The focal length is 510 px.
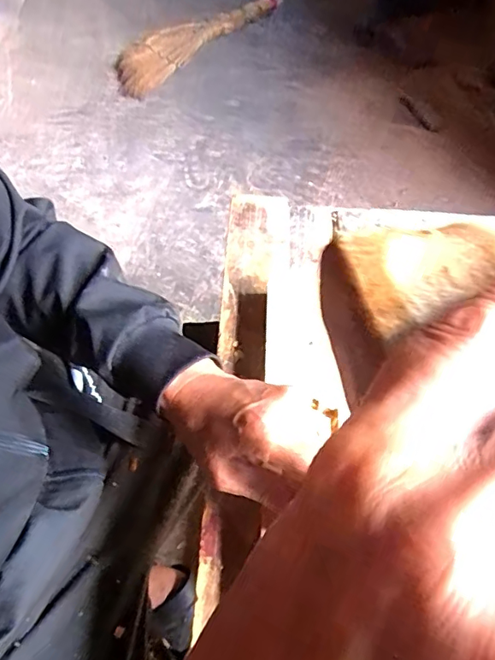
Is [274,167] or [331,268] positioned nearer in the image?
[331,268]

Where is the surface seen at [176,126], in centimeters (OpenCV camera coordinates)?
(-20.1, -57.2, 145.0)

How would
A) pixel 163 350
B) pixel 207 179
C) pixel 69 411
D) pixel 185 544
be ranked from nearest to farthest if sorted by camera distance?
pixel 163 350 < pixel 69 411 < pixel 185 544 < pixel 207 179

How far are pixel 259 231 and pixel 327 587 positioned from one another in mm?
517

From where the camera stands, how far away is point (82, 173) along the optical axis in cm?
131.1

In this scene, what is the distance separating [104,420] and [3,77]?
4.738 ft

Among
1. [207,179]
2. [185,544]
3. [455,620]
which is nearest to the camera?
[455,620]

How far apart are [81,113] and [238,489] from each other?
4.733 feet

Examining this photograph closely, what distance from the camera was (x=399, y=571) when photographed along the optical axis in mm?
91

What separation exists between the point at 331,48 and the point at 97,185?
95.4 centimetres

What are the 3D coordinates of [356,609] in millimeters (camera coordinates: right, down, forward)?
(21, 53, 94)

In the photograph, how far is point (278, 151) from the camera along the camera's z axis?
1447 mm

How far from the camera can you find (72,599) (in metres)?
0.446

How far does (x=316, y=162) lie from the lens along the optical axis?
144.8 centimetres

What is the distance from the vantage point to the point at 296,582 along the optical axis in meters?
0.104

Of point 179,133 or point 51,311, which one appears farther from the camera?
point 179,133

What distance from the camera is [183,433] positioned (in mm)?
359

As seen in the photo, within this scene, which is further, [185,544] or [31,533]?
[185,544]

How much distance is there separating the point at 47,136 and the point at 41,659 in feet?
4.416

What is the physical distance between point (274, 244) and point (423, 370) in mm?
470

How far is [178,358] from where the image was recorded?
39.0 cm

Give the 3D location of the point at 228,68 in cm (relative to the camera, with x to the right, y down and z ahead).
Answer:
(-6.2, -85.8, 169.7)

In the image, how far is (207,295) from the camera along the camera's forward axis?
113.8 centimetres
